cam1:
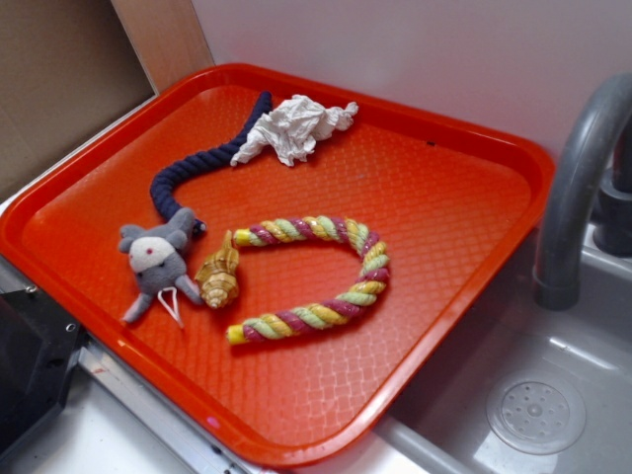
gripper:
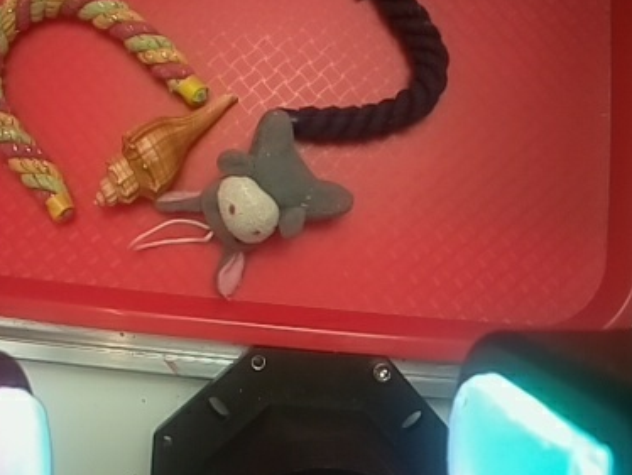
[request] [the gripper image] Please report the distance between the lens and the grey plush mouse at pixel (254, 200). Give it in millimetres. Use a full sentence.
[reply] The range from the camera to the grey plush mouse at pixel (254, 200) is 256 millimeters.
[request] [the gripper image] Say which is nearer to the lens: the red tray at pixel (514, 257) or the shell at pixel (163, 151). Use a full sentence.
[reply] Between the red tray at pixel (514, 257) and the shell at pixel (163, 151), the lens is nearest to the shell.
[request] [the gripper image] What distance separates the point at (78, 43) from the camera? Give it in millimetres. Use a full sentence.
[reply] Looking through the camera, the point at (78, 43) is about 272 millimeters away.
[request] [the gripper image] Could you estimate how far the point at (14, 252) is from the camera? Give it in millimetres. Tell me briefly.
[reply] The depth of the point at (14, 252) is 270 millimeters.
